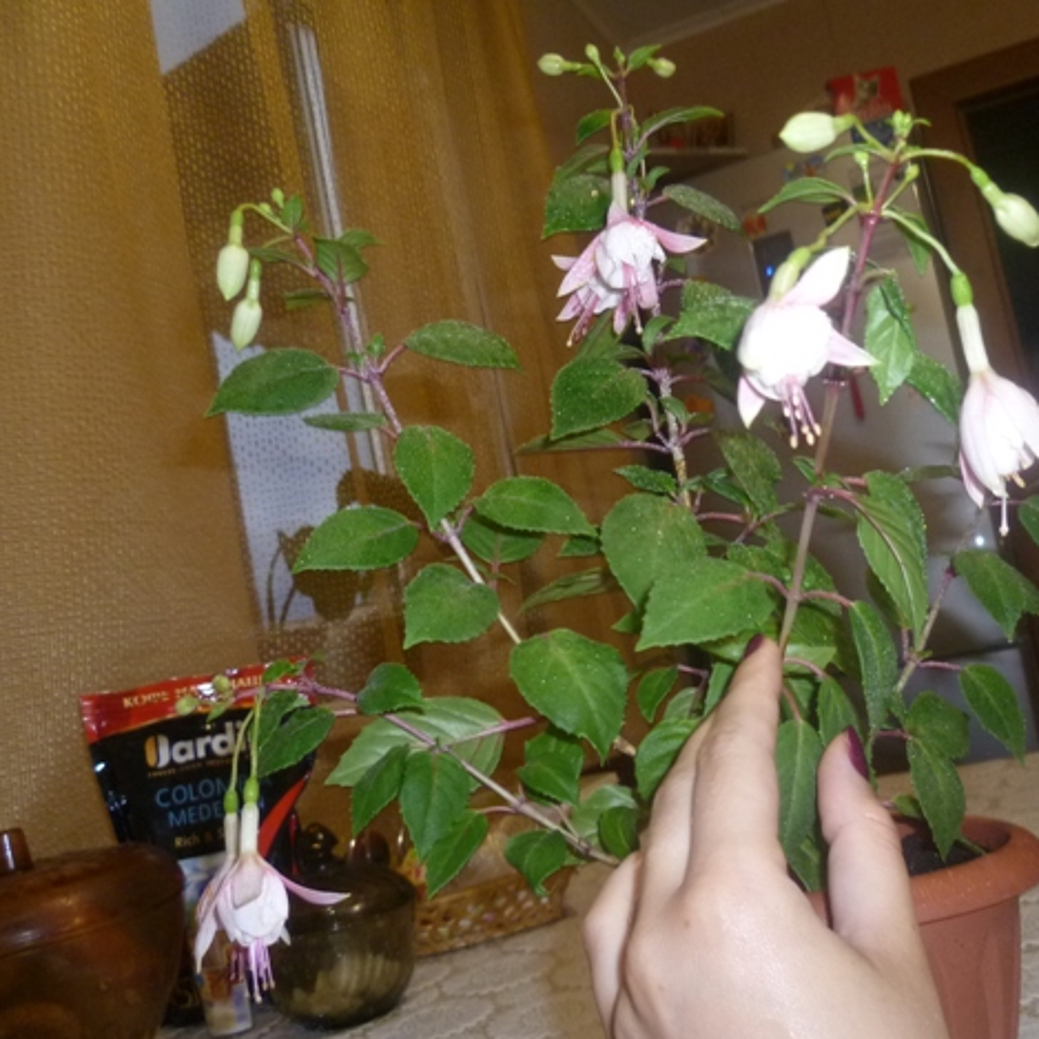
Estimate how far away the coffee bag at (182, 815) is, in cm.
72.0
